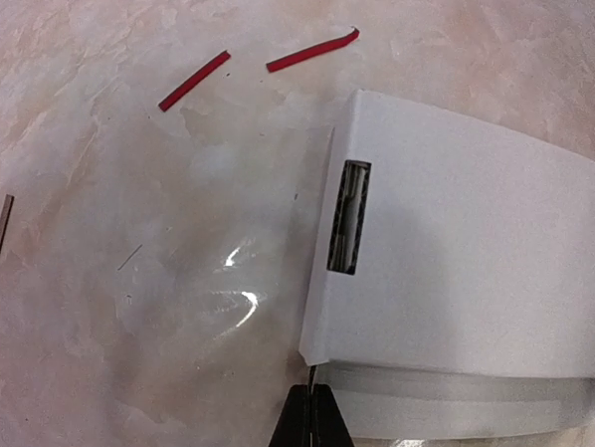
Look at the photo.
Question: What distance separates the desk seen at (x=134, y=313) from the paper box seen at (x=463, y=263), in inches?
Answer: 4.1 in.

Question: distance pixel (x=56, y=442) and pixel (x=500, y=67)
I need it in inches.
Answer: 9.8 in.

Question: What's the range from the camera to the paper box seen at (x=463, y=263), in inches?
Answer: 3.5 in.

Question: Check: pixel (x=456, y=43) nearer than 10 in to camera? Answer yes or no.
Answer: Yes.

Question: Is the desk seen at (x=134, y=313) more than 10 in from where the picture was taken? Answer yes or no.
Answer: No.

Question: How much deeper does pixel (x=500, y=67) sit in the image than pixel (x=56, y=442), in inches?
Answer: 1.4 in.

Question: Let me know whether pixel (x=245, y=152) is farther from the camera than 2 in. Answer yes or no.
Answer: Yes.

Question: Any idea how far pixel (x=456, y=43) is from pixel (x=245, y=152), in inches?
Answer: 4.2 in.

